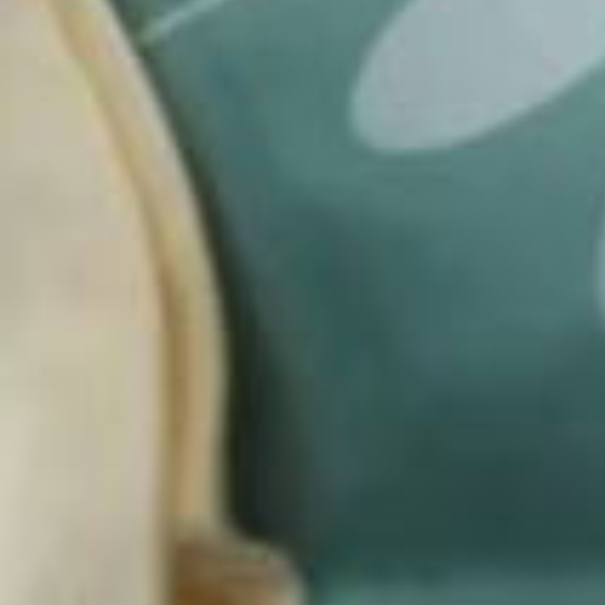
> Can you tell how far the point at [499, 362] is from the camera? Measure in inches.
5.3 inches
> Range to the point at [482, 453]? Measure in inches.
5.7 inches
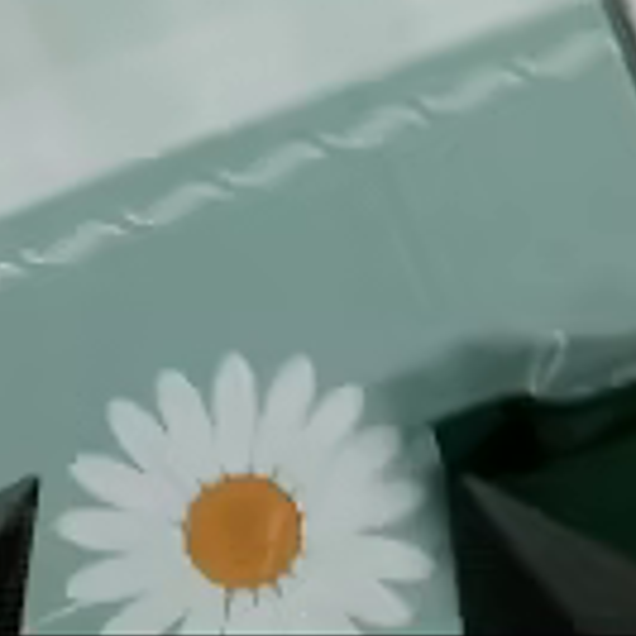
> Can you tell how far the point at [294, 7] is from the camera? Measure in inches.
14.9 inches
> Range to the point at [547, 466]? Measure in inches.
14.6 inches
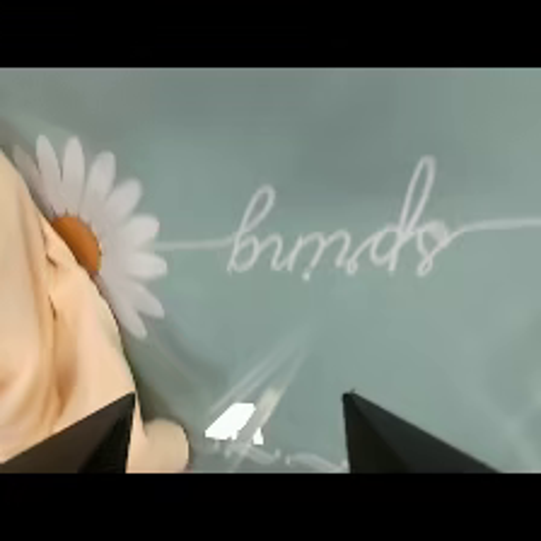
> Can you tell how far the point at [266, 112] is from the camera? Measure in inches.
8.7 inches
> Range to the point at [472, 240]? Measure in inches.
7.8 inches
